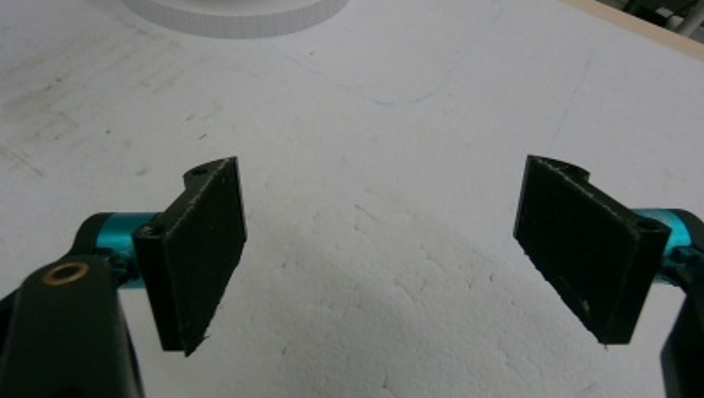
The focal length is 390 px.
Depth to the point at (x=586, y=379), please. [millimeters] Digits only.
143
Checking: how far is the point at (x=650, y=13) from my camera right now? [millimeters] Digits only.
1625
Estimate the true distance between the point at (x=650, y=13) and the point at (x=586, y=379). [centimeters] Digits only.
207.4
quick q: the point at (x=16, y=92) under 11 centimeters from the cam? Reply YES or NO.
NO
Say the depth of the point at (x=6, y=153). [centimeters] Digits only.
17.0
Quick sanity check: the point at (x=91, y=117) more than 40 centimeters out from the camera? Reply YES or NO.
NO
